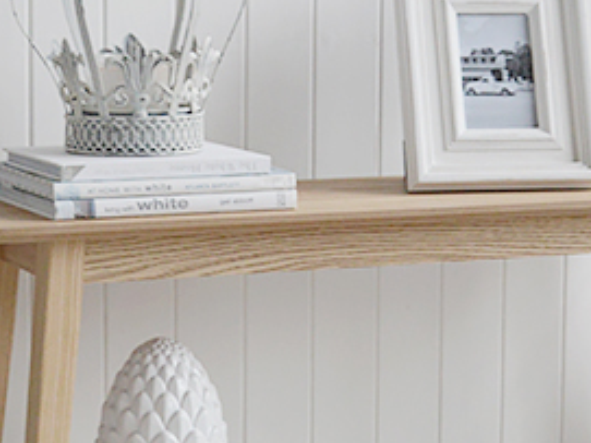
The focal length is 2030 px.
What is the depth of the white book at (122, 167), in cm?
218.6
